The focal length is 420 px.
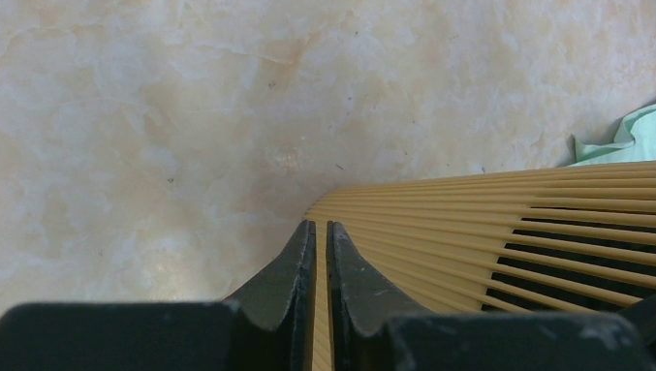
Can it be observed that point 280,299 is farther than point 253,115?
No

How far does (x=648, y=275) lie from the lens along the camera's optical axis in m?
0.135

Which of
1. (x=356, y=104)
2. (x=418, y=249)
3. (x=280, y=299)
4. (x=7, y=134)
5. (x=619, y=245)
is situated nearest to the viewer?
(x=280, y=299)

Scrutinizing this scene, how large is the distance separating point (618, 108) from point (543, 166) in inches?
5.95

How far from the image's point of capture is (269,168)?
31.4cm

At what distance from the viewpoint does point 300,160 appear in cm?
32.5

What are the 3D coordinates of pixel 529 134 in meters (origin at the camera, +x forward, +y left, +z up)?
(0.436, -0.210, 0.054)

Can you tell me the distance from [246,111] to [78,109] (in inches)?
4.26

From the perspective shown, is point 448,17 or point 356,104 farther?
point 448,17

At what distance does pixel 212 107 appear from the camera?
11.57 inches

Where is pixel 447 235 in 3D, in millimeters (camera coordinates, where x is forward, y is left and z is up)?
(201, -57, -24)

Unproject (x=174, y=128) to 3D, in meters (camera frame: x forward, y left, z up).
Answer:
(0.283, 0.104, 0.039)

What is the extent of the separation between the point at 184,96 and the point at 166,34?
4.3cm

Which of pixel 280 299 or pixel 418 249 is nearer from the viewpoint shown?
pixel 280 299

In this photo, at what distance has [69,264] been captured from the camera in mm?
258

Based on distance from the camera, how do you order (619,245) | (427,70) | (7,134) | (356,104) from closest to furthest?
1. (619,245)
2. (7,134)
3. (356,104)
4. (427,70)

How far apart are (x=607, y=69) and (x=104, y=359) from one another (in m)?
0.593

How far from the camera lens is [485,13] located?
405 mm

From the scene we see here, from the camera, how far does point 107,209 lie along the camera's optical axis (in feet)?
0.875

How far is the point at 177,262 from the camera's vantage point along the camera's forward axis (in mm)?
287

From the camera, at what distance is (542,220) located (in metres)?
0.174

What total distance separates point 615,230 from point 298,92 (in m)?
0.230

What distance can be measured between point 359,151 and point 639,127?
388mm
